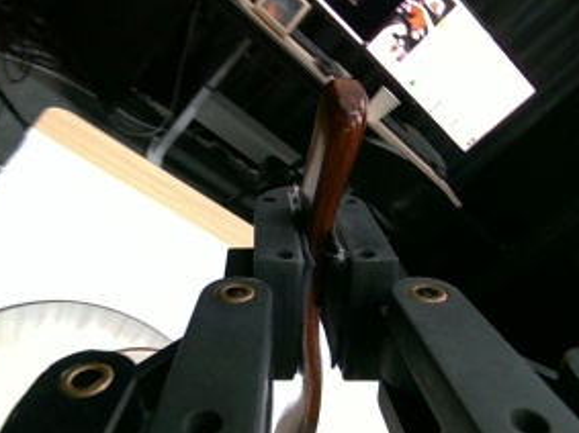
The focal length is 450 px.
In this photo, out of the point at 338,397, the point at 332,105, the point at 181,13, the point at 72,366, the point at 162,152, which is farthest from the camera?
the point at 162,152

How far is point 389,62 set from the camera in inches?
64.50

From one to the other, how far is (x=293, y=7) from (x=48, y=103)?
0.964 m

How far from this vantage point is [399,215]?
1571 mm

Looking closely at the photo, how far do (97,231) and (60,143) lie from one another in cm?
9.8

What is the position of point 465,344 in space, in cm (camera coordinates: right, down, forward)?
(2.4, 1.8, 6.1)

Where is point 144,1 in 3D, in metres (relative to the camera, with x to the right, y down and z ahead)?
(-0.498, -0.739, 1.517)

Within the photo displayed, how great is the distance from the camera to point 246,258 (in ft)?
0.306

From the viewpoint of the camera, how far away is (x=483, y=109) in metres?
1.693

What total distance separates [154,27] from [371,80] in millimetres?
813

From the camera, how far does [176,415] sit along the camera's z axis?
0.049m

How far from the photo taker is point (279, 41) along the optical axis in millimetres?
1163

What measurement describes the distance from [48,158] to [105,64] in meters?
1.525

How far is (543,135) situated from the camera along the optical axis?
5.563 ft

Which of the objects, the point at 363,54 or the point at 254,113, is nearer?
the point at 363,54

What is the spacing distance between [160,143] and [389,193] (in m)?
1.020

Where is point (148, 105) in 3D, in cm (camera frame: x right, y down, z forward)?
(-61.5, -48.5, 192.4)

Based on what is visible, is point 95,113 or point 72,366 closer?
point 72,366

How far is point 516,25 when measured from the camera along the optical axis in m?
2.053

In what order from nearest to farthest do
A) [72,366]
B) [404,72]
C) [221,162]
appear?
[72,366] → [404,72] → [221,162]

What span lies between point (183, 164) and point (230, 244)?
1.472m

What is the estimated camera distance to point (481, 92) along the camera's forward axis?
1.665 m

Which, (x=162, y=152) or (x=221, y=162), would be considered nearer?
(x=162, y=152)
